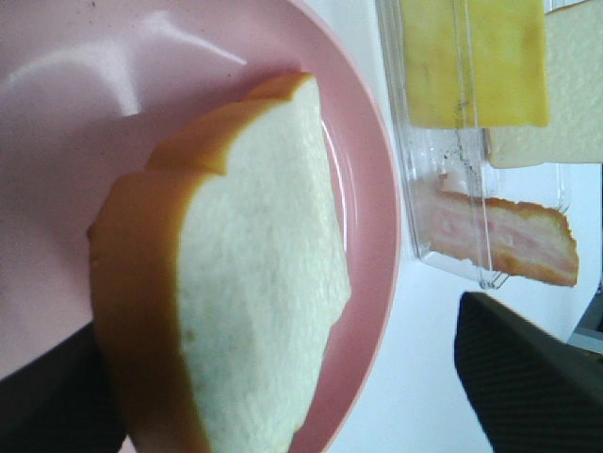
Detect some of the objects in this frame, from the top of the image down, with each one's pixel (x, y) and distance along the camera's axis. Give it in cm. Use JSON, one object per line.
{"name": "yellow cheese slice", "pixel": [481, 63], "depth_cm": 22.1}
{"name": "pink plate", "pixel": [89, 89], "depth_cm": 14.7}
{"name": "white bread slice", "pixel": [574, 133], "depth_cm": 30.6}
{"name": "clear plastic container", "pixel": [458, 157], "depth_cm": 25.2}
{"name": "bacon slice", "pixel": [533, 241], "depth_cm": 23.2}

